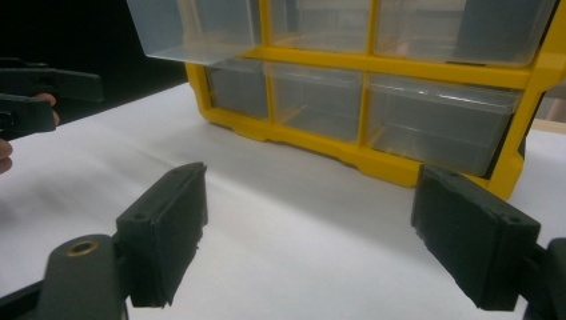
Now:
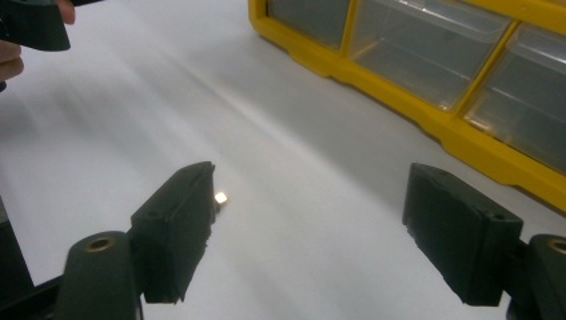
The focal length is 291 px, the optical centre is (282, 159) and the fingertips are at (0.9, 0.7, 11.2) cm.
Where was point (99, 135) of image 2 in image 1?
[75, 212]
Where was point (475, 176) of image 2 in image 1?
[391, 187]
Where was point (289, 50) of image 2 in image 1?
[232, 127]
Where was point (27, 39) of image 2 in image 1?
[26, 124]
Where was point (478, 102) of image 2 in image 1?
[377, 133]
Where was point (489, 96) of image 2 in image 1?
[385, 129]
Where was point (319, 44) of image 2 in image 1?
[255, 118]
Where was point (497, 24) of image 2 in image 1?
[355, 75]
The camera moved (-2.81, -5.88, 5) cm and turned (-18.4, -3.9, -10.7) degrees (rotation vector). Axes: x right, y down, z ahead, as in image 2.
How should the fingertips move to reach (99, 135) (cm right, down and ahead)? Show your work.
Same point in image 1: (75, 212)
Lens distortion: small
Corrected for the turn = (75, 212) rotated by (18.4, 3.9, 10.7) degrees = (103, 81)
Parallax in y = 81 − 135 = -54 px
Pixels from centre = 81 − 159 = -78 px
Depth = (focal length × move down − pixels from centre × move ahead) / parallax = (291 × (-5.88) − (-78) × 5) / (-54) = (-1711.08 − (-390)) / (-54) = -1321.08 / (-54) = 24.5 cm
Right of the camera ≈ -15.6 cm
Down from the camera ≈ -2.1 cm
Offset = (right, down, depth) − fingertips = (-15.6, -2.1, 24.5) − (0.9, 0.7, 11.2) = (-16.5, -2.8, 13.3) cm
Between the fingers? no
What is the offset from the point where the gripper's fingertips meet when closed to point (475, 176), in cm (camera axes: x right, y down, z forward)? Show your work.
Same point in image 1: (391, 187)
Lens distortion: small
Corrected for the turn = (391, 187) rotated by (18.4, 3.9, 10.7) degrees = (417, 115)
Parallax in y = 115 − 176 = -61 px
Pixels from centre = 115 − 159 = -44 px
Depth = (focal length × move down − pixels from centre × move ahead) / parallax = (291 × (-5.88) − (-44) × 5) / (-61) = (-1711.08 − (-220)) / (-61) = -1491.08 / (-61) = 24.4 cm
Right of the camera ≈ 16.4 cm
Down from the camera ≈ 1.4 cm
Offset = (right, down, depth) − fingertips = (16.4, 1.4, 24.4) − (0.9, 0.7, 11.2) = (15.5, 0.7, 13.2) cm
Between the fingers? no
